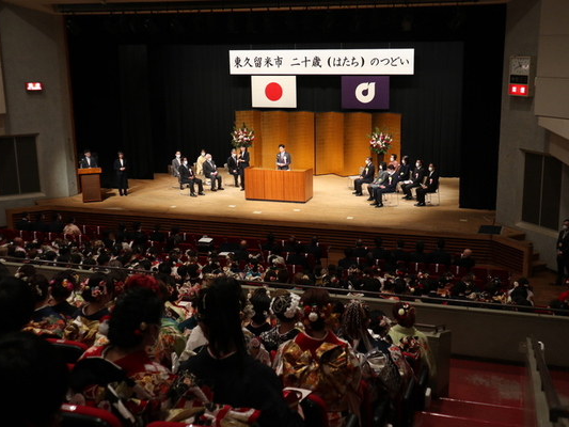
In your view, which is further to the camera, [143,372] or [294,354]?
[294,354]

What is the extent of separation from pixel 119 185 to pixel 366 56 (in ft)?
22.3

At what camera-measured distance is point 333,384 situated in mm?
3250

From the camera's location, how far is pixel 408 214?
536 inches

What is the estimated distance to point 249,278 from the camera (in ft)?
26.1

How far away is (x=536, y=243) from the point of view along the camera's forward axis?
39.4ft

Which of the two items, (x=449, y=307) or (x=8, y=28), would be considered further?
(x=8, y=28)

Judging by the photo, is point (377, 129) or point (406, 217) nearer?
point (406, 217)

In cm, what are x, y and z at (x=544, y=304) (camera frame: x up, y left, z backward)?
(-138, -394, -1009)

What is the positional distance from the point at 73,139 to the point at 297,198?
18.6 ft

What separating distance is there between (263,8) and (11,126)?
612cm

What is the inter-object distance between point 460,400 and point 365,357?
1.93 meters

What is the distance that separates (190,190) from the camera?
15.8m

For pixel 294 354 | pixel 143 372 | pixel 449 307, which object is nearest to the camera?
pixel 143 372

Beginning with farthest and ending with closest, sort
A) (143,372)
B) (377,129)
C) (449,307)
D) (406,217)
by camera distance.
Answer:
1. (377,129)
2. (406,217)
3. (449,307)
4. (143,372)

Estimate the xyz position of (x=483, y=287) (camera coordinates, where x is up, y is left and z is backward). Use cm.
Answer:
(-96, -256, -861)

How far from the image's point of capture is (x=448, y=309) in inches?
262

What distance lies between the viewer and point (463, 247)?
1212 cm

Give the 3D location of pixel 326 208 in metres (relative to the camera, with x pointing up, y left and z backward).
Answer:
(0.10, -0.89, -14.22)

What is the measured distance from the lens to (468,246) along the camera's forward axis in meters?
12.1

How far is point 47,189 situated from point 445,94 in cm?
996

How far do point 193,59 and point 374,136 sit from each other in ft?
19.7

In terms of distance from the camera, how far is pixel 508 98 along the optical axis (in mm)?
12473
